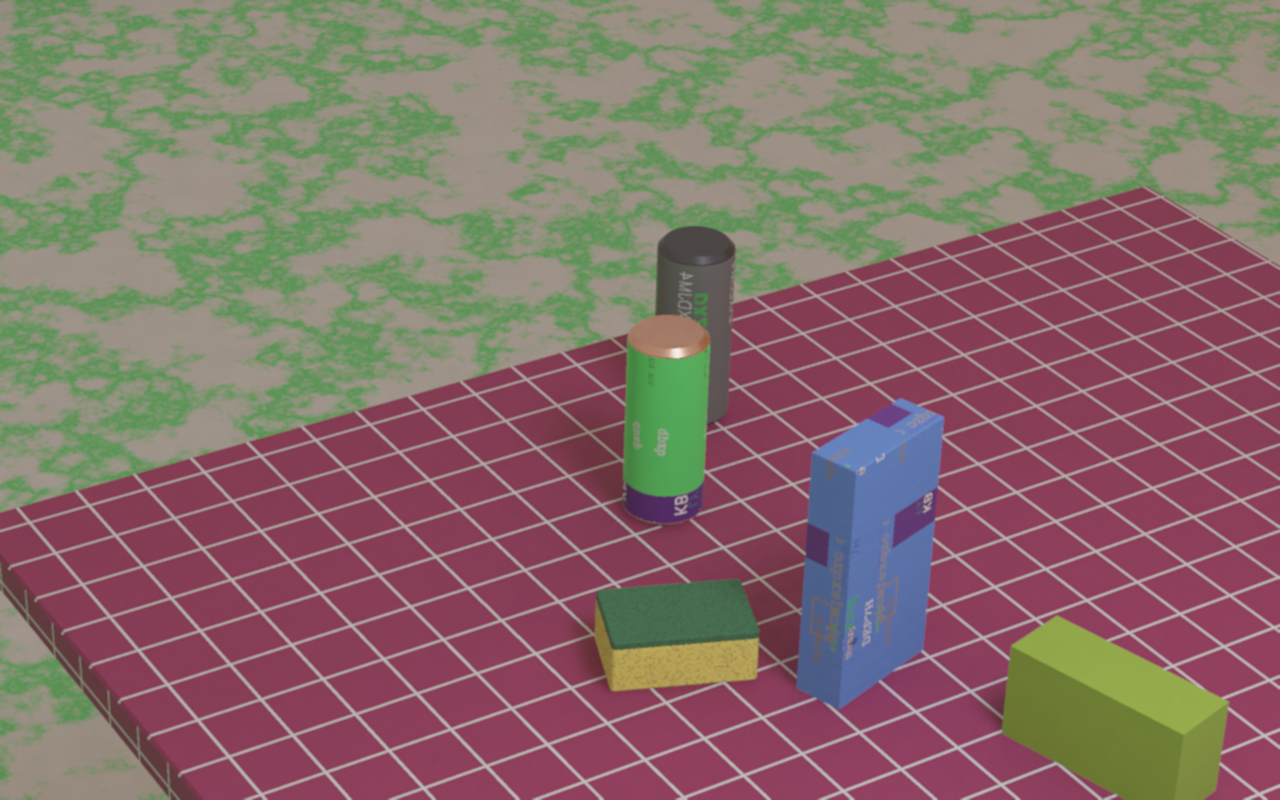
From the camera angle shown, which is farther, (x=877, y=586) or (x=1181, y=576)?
(x=1181, y=576)

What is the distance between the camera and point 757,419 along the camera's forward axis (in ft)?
7.29

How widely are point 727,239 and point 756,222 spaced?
170.6 cm

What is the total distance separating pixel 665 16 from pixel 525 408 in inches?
87.87

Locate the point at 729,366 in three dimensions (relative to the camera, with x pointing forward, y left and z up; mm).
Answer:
(2206, -62, 23)

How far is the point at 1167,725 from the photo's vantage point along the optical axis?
181.8 cm

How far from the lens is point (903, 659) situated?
6.465 ft

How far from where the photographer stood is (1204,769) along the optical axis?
72.81 inches

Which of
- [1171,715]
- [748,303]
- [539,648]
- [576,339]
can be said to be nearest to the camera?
[1171,715]

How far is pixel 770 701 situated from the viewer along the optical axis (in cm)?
193.6

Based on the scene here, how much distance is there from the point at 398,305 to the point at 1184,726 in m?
1.96

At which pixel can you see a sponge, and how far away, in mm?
[676,634], 1929 mm

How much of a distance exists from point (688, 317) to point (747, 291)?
1.56m

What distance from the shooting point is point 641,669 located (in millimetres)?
1933

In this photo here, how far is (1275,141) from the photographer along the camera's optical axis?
4.10 metres

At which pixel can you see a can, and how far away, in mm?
(665, 419), 2055 mm

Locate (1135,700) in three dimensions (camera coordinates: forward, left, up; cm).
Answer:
(183.8, -28.5, -17.3)

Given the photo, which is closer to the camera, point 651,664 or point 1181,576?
point 651,664

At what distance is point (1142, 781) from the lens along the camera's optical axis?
184.7cm
